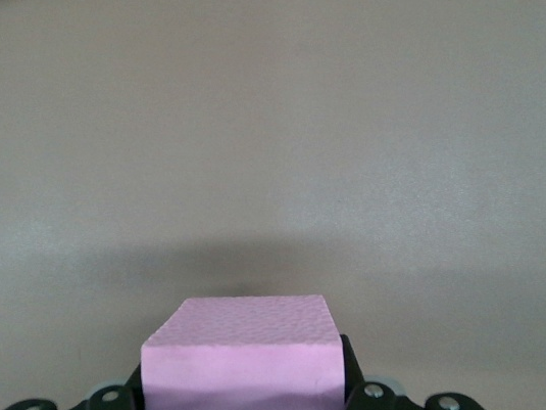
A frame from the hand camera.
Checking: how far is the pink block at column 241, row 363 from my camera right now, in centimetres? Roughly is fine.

12

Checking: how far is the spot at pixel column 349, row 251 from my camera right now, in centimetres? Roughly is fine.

29

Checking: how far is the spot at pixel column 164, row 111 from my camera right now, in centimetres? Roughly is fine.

32

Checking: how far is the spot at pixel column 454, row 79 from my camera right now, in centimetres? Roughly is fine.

29

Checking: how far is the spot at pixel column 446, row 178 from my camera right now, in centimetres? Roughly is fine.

29

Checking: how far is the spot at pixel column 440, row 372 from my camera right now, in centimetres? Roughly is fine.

28

